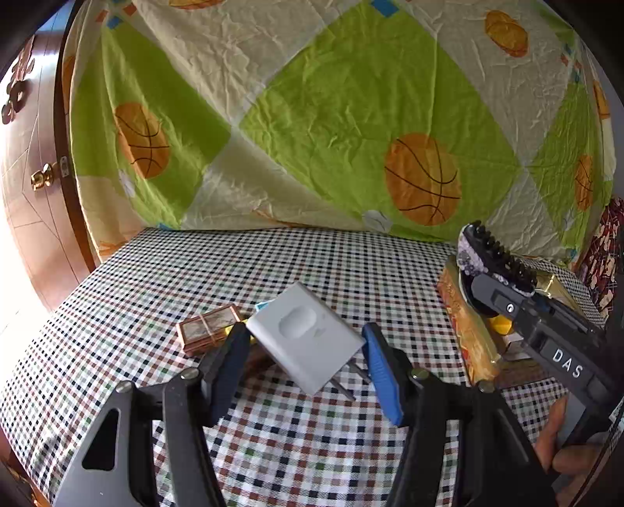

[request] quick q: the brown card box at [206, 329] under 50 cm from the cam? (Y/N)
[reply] Y
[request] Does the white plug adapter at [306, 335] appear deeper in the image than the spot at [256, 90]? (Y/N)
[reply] N
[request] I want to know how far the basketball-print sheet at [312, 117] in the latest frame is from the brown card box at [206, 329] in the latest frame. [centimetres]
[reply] 31.9
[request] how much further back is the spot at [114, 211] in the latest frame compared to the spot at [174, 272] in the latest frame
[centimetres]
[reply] 9.8
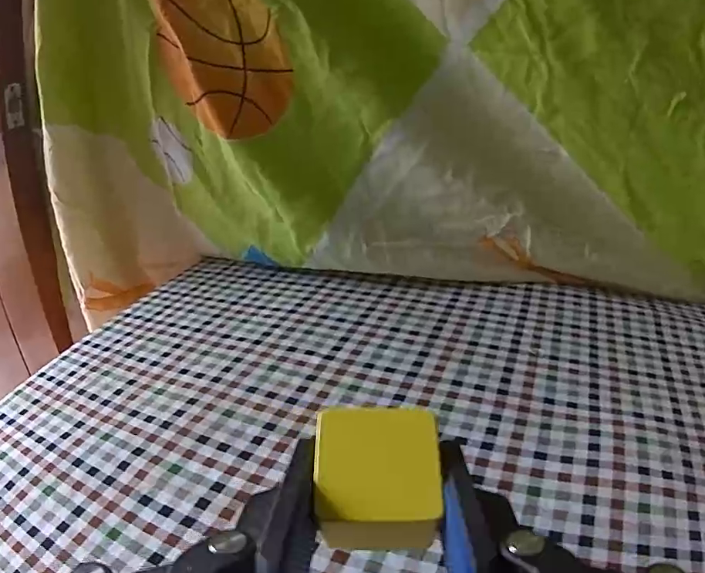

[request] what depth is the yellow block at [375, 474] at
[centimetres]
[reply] 9.7
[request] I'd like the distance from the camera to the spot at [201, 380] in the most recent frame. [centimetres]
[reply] 28.4
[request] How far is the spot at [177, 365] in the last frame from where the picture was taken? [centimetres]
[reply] 30.2
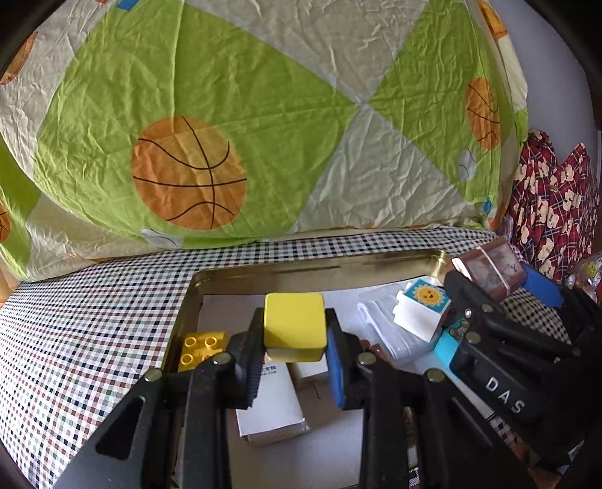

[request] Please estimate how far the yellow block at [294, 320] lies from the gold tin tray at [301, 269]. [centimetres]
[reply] 13.1
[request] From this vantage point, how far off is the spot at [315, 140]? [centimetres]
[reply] 27.0
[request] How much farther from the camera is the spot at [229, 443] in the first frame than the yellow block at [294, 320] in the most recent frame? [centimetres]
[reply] 4.2
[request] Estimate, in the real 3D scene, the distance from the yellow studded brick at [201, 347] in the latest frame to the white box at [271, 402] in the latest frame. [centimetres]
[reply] 6.2
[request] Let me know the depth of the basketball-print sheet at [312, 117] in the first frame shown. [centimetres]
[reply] 30.6
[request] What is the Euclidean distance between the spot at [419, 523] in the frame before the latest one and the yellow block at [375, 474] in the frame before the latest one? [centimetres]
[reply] 1.5
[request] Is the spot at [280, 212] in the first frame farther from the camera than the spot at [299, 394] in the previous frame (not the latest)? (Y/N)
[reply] Y
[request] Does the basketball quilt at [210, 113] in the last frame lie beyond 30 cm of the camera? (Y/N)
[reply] N
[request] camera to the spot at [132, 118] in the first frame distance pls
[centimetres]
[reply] 29.1
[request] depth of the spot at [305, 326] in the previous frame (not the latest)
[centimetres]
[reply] 34.0
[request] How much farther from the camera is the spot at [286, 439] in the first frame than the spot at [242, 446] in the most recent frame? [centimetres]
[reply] 3.9
